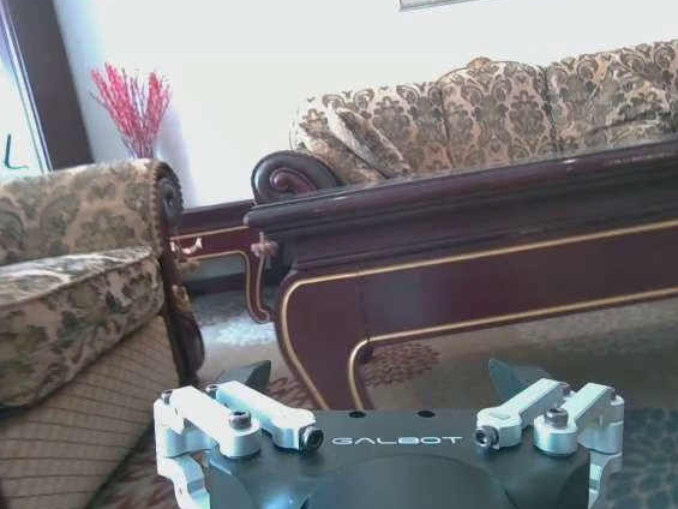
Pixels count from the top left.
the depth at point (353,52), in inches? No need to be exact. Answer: About 100 in from the camera.
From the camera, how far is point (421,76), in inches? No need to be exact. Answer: Its depth is about 100 in.
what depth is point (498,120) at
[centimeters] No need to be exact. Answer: 226 cm, roughly.
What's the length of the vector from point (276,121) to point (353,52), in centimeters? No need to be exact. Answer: 55 cm or so.
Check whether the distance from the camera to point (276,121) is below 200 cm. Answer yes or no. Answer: No
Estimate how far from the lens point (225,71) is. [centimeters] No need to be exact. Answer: Point (225,71) sits about 256 cm away.
